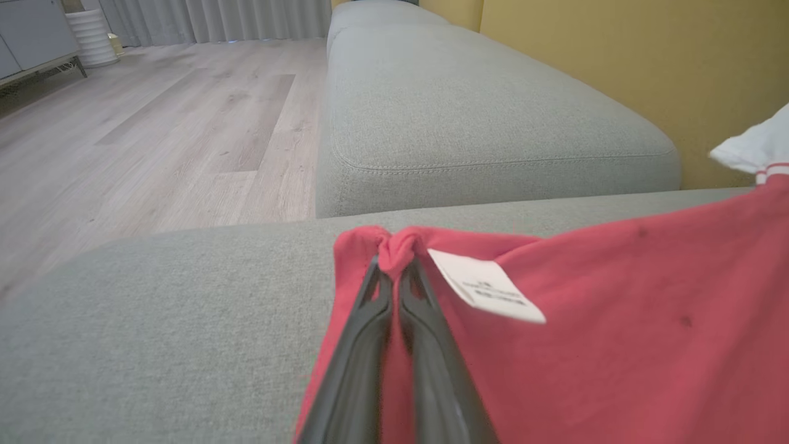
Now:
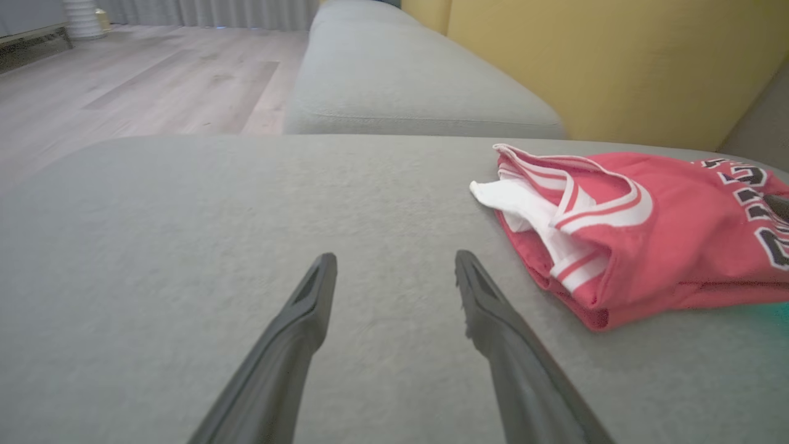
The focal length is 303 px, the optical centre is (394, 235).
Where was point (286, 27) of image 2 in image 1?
[298, 35]
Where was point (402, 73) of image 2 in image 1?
[464, 96]
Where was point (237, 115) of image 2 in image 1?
[256, 140]
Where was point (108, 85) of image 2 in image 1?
[121, 115]
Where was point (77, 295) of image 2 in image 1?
out of view
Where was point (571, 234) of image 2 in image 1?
out of view
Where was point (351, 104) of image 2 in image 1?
[409, 150]
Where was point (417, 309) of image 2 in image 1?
out of view
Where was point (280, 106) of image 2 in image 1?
[301, 125]
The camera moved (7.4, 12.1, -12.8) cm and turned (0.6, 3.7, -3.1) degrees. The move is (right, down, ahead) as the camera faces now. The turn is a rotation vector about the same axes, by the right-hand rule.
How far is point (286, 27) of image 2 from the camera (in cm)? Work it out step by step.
Same point in image 1: (298, 35)
Lens distortion: small
Corrected for the turn = (298, 35) rotated by (-0.6, -3.7, 3.1) degrees = (288, 30)
Shift in y = 30 - 27 = 3 px, too small to triangulate
Depth ≈ 298.5 cm
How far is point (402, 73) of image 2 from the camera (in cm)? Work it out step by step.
Same point in image 1: (464, 96)
Lens distortion: small
Corrected for the turn = (464, 96) rotated by (-0.6, -3.7, 3.1) degrees = (451, 105)
Shift in x = 451 - 402 = 49 px
Pixels from centre = 451 - 394 = 57 px
Depth = (focal length × move right - pixels from centre × move ahead) / shift = (303 × 7.4 - 57 × (-12.8)) / 49 = (2242.2 - (-729.6)) / 49 = 2971.8 / 49 = 60.6 cm
